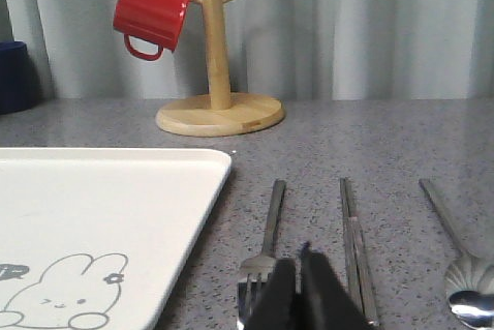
Prompt: Tell me how to nudge the arm so it's aiming right at the spoon near (483, 298). Use cm. Round it. Answer in a sentence.
Response: Move the gripper 10 cm to the right and 10 cm down.

Prompt: Say whether the tray near (81, 234) is less than 60 cm from the pincer tips. Reply YES or NO.
Response: YES

Prompt: Distance from the jaw tips to the spoon near (483, 298) along the approach axis in cm? Round it. Tell me briefly.
Response: Roughly 13 cm ahead of the tips.

